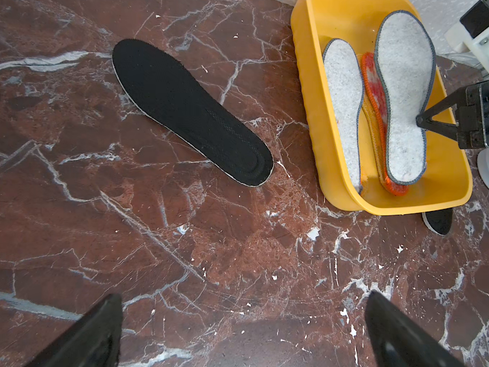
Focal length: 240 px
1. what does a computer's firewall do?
it filters network traffic to block unwanted connections.
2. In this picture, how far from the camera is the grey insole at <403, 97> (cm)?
That's 36.7 centimetres.
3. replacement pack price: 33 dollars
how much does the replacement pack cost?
33 dollars
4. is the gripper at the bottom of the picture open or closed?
it's open, with its two fingers wide apart.
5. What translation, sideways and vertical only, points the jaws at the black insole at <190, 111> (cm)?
Slide 6.9 centimetres to the left and 1.2 centimetres up.
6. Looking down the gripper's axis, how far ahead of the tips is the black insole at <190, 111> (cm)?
I'd say 23.5 centimetres.
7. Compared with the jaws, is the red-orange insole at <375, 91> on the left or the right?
Right.
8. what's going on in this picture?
a black insole lies on a reddish-brown marble-look surface next to a yellow bin holding grey and red-orange insoles, with a black robot gripper at the right edge.
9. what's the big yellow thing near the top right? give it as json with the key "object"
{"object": "plastic bin"}
